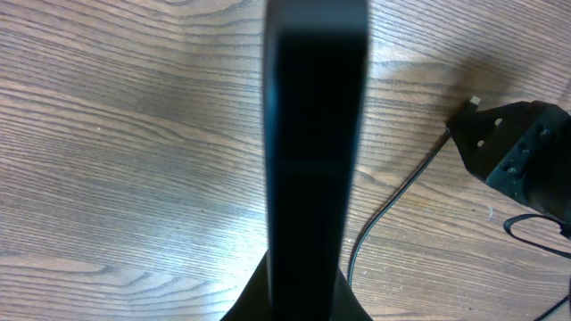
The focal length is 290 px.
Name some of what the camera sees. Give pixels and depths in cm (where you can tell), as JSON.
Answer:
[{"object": "phone", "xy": [317, 133], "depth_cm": 4.3}, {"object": "cable", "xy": [390, 201]}]

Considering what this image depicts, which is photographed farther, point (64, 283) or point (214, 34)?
point (64, 283)

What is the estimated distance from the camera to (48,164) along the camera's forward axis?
260 mm

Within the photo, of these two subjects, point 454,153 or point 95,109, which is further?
point 454,153

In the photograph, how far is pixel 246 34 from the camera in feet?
0.83

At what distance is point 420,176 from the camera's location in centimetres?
31.1

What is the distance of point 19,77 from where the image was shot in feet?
0.79

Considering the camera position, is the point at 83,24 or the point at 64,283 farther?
the point at 64,283

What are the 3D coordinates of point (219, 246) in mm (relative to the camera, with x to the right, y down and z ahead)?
(-70, 89, 303)

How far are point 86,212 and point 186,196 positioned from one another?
0.10 m

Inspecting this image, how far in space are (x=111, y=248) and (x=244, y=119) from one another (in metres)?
0.19

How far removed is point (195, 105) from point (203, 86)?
19 mm

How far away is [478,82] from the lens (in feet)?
0.96

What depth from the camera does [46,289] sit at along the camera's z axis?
0.29m

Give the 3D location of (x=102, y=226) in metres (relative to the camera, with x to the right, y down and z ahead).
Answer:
(-0.180, 0.065, 0.282)

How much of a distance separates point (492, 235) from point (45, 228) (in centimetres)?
48.4

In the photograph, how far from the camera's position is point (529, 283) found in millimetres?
371

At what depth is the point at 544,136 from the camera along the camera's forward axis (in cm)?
19.8
